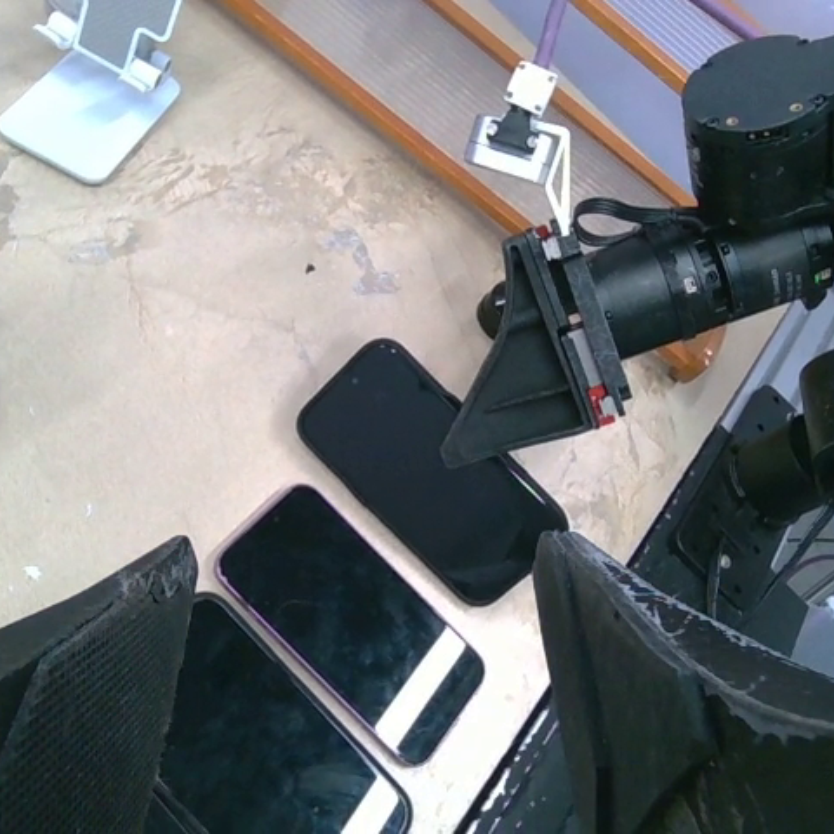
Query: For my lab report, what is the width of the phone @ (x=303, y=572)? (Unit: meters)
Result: 0.067
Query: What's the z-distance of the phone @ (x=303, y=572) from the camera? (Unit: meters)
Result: 0.383
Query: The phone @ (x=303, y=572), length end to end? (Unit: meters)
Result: 0.145
